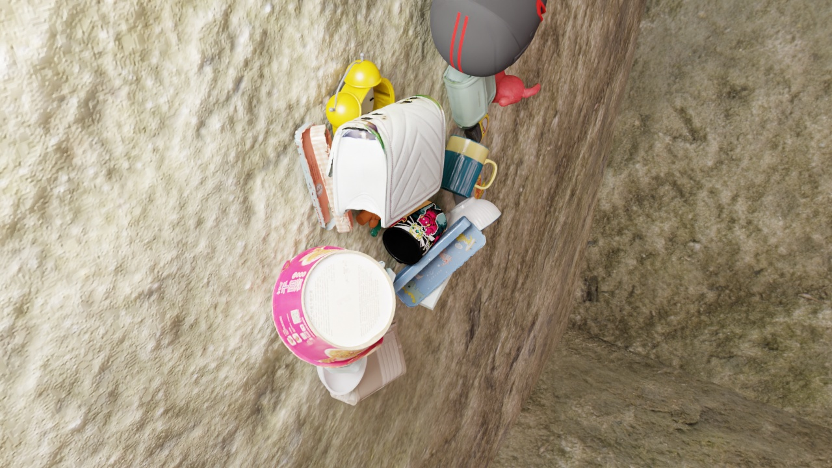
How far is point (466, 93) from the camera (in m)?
1.097
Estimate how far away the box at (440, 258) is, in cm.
113.9
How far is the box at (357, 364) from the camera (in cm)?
99.4
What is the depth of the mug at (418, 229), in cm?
111.6
